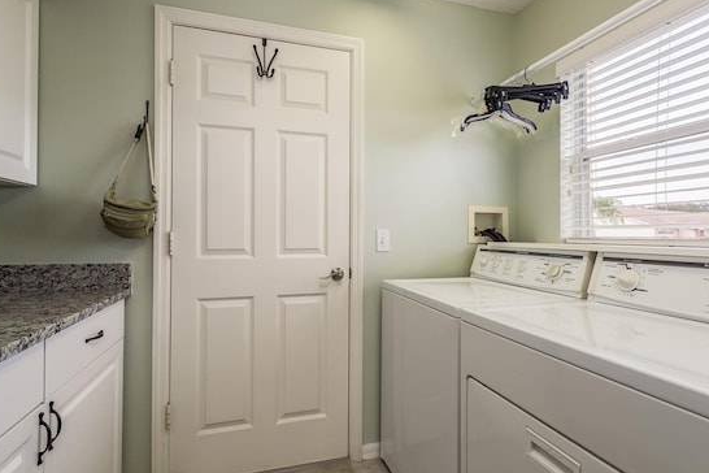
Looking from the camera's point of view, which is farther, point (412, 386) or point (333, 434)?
point (333, 434)

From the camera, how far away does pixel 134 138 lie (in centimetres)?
154

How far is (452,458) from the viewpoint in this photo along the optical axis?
4.00 feet

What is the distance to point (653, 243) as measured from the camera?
1384 millimetres

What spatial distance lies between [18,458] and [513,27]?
9.35ft

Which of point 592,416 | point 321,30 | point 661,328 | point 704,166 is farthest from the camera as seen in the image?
point 321,30

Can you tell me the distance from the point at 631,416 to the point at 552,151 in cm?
156

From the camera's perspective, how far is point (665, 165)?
1366 millimetres

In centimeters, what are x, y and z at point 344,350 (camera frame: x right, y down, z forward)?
(-5, 60, 184)

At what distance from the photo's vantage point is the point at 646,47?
4.69 feet

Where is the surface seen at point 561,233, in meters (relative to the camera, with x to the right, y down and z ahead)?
(1.09, -0.02, 1.81)

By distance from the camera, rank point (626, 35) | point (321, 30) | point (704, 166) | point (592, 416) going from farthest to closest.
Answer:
point (321, 30)
point (626, 35)
point (704, 166)
point (592, 416)

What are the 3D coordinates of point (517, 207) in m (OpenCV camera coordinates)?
(1.00, -0.18, 2.12)

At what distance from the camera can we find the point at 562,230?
1809 millimetres

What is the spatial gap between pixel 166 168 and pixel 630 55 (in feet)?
6.91

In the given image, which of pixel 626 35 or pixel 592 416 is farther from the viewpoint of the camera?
pixel 626 35

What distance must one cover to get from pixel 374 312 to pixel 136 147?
139 cm

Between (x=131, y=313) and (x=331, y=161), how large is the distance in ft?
3.82

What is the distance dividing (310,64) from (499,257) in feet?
4.56

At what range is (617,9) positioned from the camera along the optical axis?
1519mm

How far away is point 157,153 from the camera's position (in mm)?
1560

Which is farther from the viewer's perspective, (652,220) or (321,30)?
(321,30)

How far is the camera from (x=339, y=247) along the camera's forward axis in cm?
182
